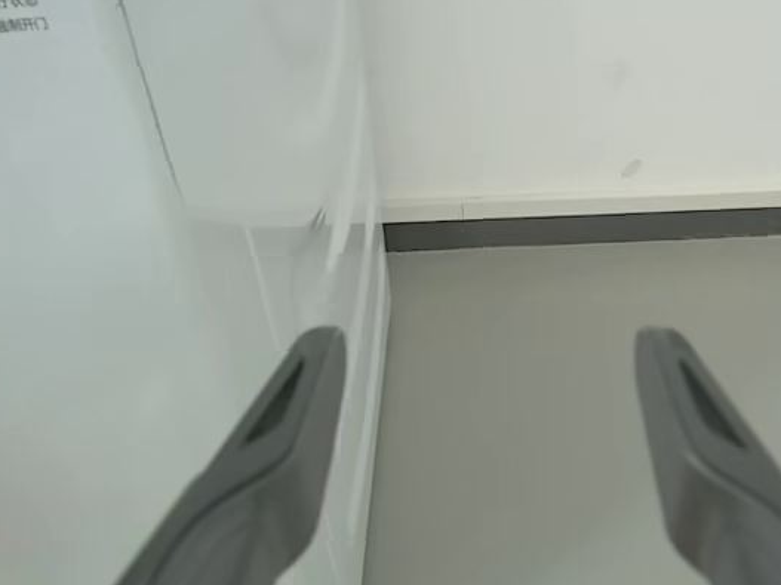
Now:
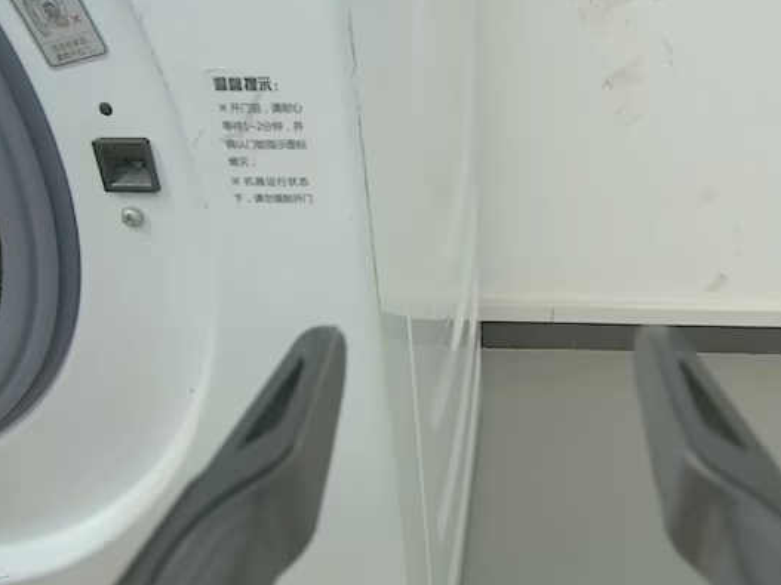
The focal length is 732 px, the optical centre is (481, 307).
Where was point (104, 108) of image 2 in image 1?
out of view
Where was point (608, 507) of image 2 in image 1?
[524, 406]
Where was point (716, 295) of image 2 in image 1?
[630, 180]
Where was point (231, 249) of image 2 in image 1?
out of view
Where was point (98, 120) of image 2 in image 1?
out of view
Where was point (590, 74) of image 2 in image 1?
out of view
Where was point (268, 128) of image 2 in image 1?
out of view
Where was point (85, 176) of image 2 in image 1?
out of view
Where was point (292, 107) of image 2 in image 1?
out of view
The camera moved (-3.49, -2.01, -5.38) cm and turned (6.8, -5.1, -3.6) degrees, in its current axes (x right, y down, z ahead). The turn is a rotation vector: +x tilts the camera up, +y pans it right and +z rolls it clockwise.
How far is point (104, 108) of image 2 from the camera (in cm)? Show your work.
Match in image 1: out of view, so can't triangulate
Estimated depth ≈ 28.3 cm
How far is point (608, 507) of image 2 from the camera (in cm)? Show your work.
Match in image 1: (524, 406)
Lens distortion: small
Without the rotation = (524, 406) rotated by (-6.8, 5.1, 3.6) degrees = (582, 502)
Disparity in x = 582 - 608 = -26 px
Pixels from centre = 582 - 481 = 101 px
Depth = (focal length * move right - pixels from centre * move ahead) / disparity = (732 * (-3.49) - 101 * (-5.38)) / (-26) = (-2554.68 - (-543.38)) / (-26) = -2011.3 / (-26) = 77.4 cm
